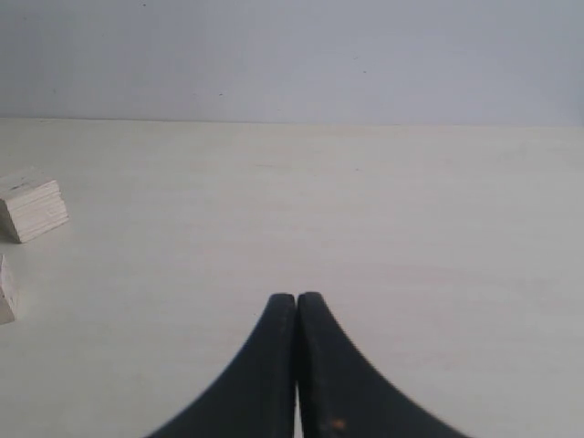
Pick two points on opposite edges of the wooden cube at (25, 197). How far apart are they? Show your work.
Actual span: about 6.4 cm
Edges: (18, 173), (38, 235)
Span in pixels = sqrt((38 - 18)^2 + (235 - 173)^2) = 65 px
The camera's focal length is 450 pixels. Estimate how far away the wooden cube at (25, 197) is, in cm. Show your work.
Distance from the camera = focal length * actual span / span in pixels = 450 * 6.4 / 65 = 44.3 cm
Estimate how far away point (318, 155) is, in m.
0.592
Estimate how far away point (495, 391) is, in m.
0.305
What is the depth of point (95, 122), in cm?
67.6
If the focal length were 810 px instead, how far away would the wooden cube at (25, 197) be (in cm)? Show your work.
Distance from the camera = focal length * actual span / span in pixels = 810 * 6.4 / 65 = 79.8 cm
